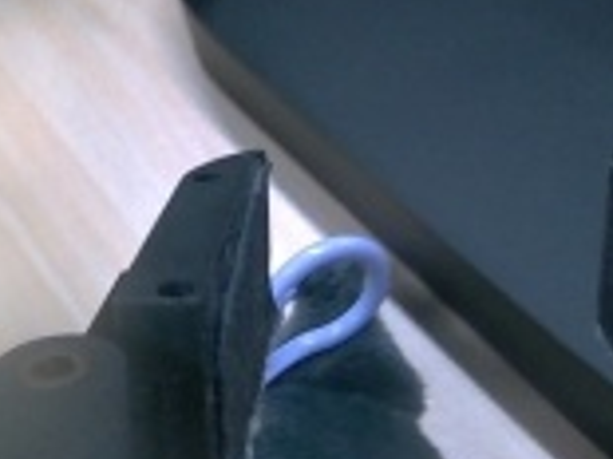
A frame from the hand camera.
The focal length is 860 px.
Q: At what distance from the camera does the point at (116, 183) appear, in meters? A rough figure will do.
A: 0.24
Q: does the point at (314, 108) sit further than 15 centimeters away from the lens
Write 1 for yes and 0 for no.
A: 1
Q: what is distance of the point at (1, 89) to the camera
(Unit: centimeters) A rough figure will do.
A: 28
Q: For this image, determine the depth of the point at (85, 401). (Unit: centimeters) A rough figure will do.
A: 7
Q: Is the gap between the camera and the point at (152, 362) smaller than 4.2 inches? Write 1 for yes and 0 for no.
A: 1
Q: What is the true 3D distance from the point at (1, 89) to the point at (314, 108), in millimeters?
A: 102
